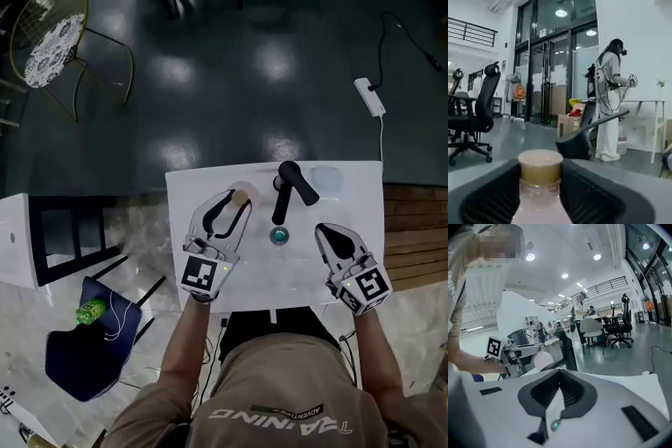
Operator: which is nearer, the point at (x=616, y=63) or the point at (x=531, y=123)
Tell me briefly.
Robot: The point at (x=616, y=63) is closer.
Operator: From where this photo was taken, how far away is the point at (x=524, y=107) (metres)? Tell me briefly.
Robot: It's 5.08 meters away.
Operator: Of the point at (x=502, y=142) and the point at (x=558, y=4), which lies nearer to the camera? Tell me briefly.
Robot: The point at (x=502, y=142) is nearer.
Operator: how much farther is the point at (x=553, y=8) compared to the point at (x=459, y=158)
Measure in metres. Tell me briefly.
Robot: About 2.75 meters further away.
